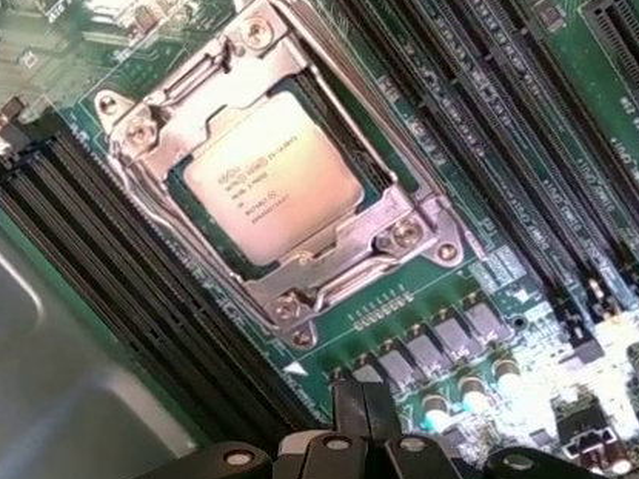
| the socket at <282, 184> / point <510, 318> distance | 8 centimetres |
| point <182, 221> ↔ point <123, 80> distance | 5 centimetres |
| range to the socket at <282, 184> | 18 centimetres |
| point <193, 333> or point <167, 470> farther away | Point <193, 333> |
